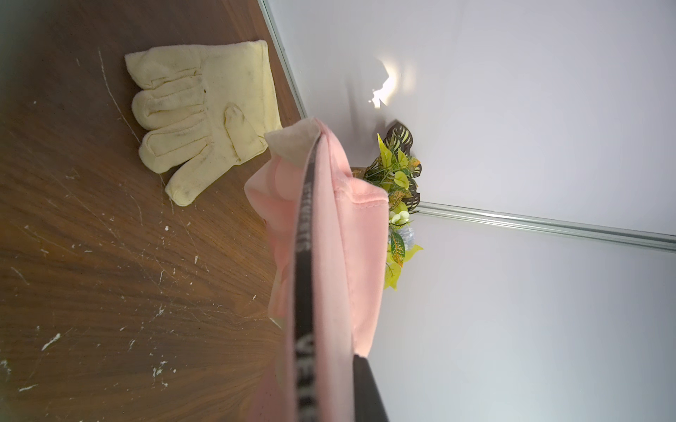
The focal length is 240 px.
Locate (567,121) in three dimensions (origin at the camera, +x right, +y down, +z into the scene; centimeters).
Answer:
(38.7, -17.2, 40.1)

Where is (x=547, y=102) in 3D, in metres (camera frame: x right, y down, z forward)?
(0.338, -0.193, 0.384)

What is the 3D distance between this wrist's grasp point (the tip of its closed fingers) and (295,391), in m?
0.049

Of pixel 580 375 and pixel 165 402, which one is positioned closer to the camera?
pixel 165 402

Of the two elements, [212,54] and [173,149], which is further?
[212,54]

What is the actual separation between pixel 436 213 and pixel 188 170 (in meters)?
0.635

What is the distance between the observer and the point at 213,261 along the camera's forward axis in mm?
346

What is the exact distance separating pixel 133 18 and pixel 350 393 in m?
0.320

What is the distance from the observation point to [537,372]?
21.25 inches

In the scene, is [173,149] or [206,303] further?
[206,303]

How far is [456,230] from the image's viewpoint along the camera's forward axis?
2.258ft

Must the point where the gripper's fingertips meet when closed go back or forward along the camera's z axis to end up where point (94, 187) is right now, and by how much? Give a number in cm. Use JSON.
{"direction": "forward", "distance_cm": 10.6}

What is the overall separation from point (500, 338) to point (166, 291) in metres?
0.689

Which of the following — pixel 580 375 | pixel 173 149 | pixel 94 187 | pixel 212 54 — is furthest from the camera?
pixel 580 375

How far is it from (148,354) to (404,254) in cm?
38.7

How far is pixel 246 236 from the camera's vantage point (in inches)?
16.21

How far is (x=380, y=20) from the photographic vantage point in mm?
353

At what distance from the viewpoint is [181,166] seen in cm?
27.4

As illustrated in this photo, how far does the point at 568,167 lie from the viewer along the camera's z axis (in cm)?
47.6

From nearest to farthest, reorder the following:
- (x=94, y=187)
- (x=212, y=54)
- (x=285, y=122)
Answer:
(x=94, y=187) → (x=212, y=54) → (x=285, y=122)

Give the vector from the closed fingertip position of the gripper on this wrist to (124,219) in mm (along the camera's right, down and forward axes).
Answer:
(-205, -59, 131)

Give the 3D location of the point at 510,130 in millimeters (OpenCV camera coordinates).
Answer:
(322, -173, 444)

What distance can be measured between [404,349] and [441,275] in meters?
0.209

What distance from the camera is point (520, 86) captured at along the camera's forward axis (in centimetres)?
37.4

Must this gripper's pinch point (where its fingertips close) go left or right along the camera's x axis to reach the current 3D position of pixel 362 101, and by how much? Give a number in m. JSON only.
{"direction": "right", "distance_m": 0.047}

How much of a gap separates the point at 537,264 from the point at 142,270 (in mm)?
821

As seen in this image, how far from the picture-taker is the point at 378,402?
69 mm
